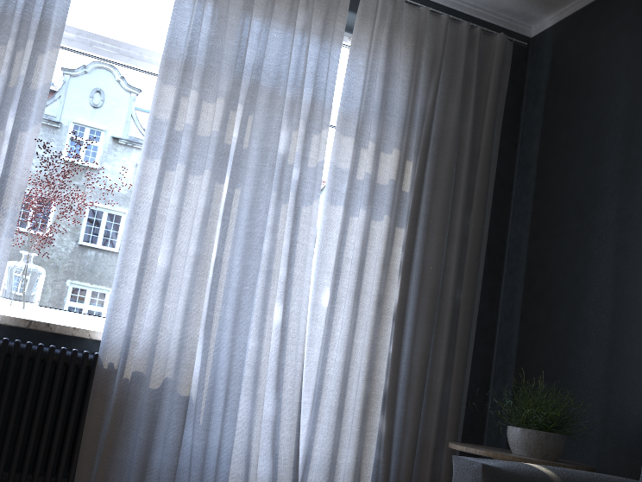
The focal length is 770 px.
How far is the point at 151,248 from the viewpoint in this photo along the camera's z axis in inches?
131

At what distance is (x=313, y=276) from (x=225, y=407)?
736 mm

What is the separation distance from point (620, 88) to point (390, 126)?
3.66 ft

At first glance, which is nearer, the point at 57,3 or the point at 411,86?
the point at 57,3

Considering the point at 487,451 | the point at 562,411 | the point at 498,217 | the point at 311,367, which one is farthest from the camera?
the point at 498,217

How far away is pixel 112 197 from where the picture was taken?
3720mm

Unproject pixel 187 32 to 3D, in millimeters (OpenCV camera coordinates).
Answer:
(-617, -965, 3554)

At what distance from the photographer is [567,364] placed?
360 centimetres

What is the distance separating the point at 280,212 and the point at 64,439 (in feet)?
4.43

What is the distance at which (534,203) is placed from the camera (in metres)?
4.12

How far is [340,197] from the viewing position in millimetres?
3731

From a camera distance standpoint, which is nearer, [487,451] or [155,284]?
[487,451]

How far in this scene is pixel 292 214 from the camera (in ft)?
11.9

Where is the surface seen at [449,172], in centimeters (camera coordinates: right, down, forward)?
(66, -35, 393)

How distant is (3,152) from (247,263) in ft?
3.72

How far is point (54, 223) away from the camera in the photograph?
11.1 feet

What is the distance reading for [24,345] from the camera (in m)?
3.20

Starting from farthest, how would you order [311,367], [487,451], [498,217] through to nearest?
[498,217] > [311,367] > [487,451]

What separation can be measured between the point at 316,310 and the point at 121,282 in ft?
2.97

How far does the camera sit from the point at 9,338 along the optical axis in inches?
129

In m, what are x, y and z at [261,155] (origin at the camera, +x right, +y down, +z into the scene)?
(-0.28, -0.40, 3.59)

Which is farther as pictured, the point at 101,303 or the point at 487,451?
the point at 101,303

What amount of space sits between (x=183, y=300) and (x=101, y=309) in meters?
0.50
